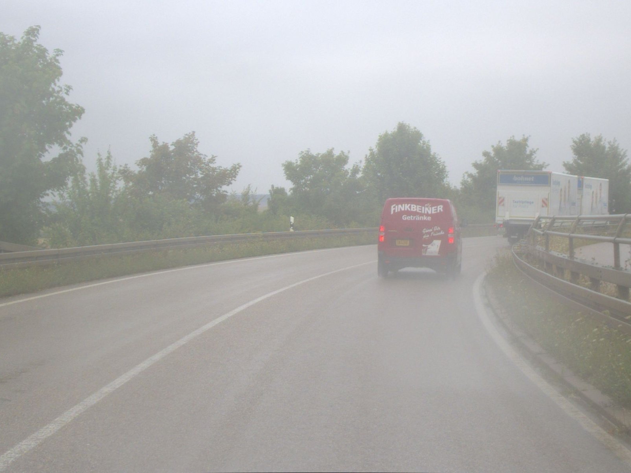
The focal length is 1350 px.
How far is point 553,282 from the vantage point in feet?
67.1

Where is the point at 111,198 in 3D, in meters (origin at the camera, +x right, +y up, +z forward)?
(-6.91, 1.26, 45.69)

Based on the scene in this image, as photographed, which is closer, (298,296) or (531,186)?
(298,296)

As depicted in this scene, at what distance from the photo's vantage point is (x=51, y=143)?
33103 millimetres

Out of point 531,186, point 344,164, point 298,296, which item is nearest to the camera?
point 298,296

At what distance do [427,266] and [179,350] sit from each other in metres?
16.5

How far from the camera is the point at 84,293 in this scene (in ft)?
77.5

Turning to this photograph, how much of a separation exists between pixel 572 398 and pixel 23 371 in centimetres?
510

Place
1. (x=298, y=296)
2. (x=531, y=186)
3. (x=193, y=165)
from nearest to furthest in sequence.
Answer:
1. (x=298, y=296)
2. (x=193, y=165)
3. (x=531, y=186)

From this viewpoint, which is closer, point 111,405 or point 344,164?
point 111,405

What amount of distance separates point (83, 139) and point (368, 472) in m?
26.2

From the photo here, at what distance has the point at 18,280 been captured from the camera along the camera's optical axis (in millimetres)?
22934

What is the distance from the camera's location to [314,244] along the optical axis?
5085 cm

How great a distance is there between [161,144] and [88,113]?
60.6 ft

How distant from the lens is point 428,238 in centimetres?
3084

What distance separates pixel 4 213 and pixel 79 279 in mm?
6635

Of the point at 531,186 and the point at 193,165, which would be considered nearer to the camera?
the point at 193,165

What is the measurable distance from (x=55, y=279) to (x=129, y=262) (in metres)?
6.39

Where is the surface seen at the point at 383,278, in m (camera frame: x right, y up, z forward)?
(1.55, -0.96, 30.80)

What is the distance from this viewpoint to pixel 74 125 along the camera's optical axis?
32675 millimetres

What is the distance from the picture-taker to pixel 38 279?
23.9m

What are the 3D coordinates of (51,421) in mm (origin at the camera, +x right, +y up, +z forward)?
(-1899, -1324, 9711)

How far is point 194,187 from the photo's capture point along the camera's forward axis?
5011cm
